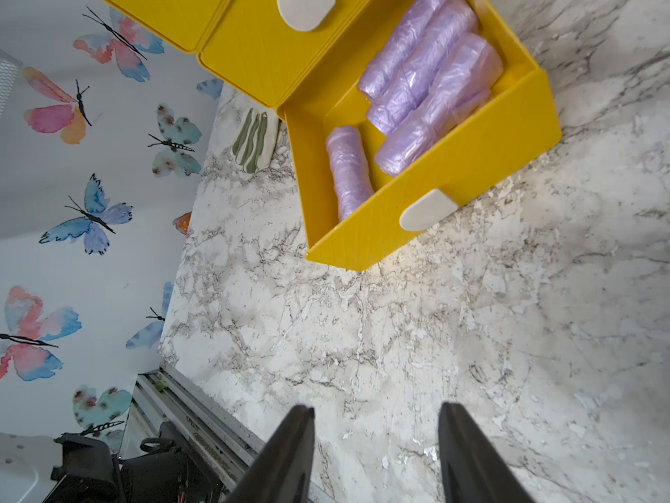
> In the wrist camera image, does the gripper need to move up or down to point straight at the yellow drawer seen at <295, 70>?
Up.
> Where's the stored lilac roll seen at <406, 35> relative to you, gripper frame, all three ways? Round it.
Right by 3 centimeters, up by 13 centimeters, forward by 24 centimeters.
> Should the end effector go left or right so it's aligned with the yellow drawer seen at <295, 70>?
Left.
